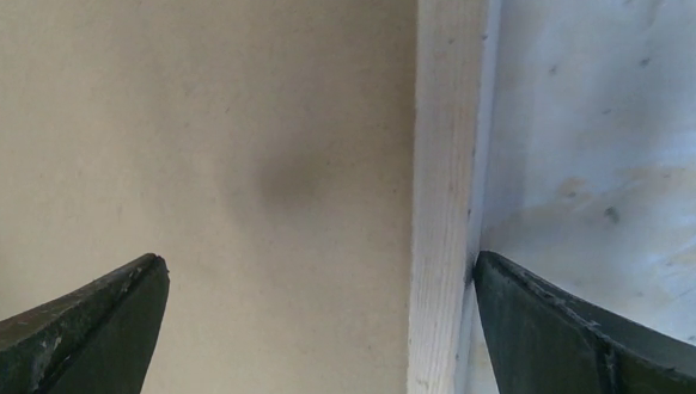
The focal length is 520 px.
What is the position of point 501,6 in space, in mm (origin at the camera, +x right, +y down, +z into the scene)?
(37, -46, 126)

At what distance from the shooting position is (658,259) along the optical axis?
13.5 centimetres

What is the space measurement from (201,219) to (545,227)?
0.393 feet

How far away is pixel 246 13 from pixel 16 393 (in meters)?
0.115

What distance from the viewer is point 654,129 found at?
12.3 cm

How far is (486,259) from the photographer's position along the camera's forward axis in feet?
0.468

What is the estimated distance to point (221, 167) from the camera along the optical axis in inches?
7.05

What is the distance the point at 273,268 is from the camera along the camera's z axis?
18.7 cm

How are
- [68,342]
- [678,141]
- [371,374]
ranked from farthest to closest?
[371,374] > [678,141] > [68,342]

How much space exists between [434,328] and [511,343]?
4.4 cm

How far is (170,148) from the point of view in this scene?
0.185m

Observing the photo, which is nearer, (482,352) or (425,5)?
(425,5)

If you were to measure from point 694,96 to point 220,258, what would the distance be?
0.156 metres

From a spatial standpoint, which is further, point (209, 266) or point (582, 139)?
point (209, 266)

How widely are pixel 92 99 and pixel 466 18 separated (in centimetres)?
14.2

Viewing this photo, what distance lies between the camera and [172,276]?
0.211 meters

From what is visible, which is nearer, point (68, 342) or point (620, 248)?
point (68, 342)

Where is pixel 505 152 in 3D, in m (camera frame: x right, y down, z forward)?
(0.042, -0.012, 0.139)

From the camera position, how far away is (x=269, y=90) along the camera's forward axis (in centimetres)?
16.0

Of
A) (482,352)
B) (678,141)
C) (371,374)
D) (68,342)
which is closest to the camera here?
(68,342)

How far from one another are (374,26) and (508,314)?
3.21 inches

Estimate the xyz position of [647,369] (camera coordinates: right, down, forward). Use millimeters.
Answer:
(42, 24, 73)

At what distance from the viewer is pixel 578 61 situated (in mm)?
123
